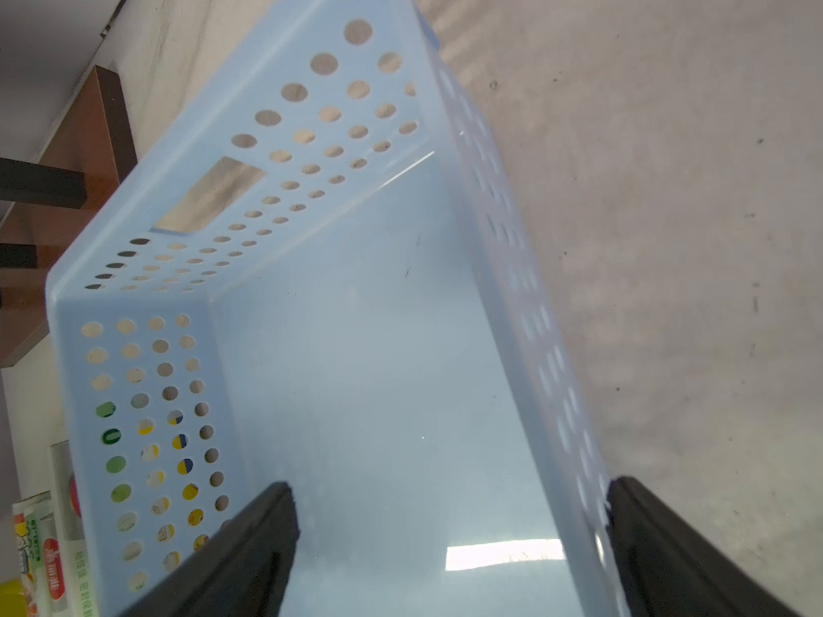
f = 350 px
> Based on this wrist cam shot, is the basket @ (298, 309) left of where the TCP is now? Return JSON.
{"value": true}
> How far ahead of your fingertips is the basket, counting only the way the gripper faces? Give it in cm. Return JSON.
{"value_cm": 12.6}
